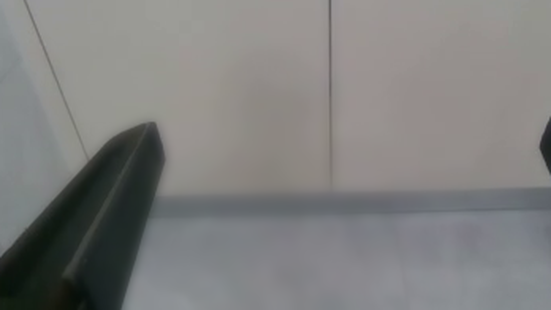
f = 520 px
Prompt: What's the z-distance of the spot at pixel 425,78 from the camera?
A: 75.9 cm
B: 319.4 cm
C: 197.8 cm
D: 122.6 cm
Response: A

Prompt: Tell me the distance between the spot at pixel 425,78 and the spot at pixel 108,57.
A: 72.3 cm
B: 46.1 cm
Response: B

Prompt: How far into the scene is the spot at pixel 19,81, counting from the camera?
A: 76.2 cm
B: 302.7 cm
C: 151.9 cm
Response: A

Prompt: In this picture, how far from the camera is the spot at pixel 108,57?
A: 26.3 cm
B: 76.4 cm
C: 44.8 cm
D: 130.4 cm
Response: B

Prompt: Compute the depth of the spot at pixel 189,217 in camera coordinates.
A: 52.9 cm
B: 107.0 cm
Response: B

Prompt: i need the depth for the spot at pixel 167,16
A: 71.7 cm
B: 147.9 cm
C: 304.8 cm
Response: A

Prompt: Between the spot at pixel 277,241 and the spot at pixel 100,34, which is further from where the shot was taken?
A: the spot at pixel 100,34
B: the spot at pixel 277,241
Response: B

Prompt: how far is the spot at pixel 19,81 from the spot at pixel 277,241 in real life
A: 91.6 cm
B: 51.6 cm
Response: B

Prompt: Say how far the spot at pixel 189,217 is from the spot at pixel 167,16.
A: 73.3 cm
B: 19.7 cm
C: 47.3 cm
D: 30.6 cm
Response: C

